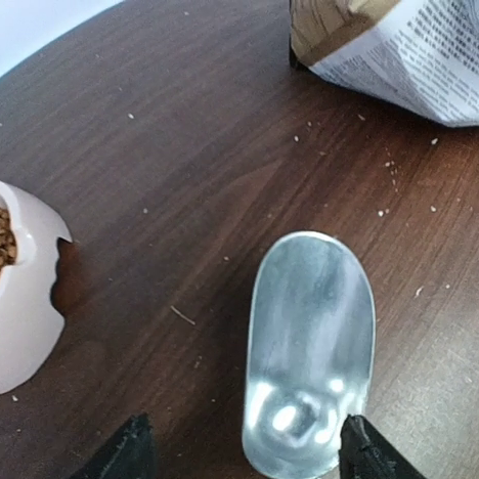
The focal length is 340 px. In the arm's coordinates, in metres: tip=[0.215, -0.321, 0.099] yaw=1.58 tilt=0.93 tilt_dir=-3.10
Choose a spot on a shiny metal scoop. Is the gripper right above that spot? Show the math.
Shiny metal scoop: at (312, 312)
Going straight down, the gripper lands at: (252, 433)
Gap right in the picture ≈ 0.027 m
Gap up in the picture ≈ 0.051 m
Picture right, in the arm's axes = (cos(yaw), sin(yaw)) = (cos(1.58), sin(1.58)) = (-0.009, 1.000)
Picture up, in the arm's axes = (-sin(yaw), cos(yaw)) = (-1.000, -0.009)
Move = gap right × picture right + gap up × picture up = 0.027 × (-0.009, 1.000) + 0.051 × (-1.000, -0.009) = (-0.051, 0.027) m
New position = tip + move = (0.215, -0.321) + (-0.051, 0.027) = (0.164, -0.294) m
Distance to move = √((-0.051)² + 0.027²) = 0.058 m
Lined up (within 0.02 m)? 0.058 ≥ 0.02, so no
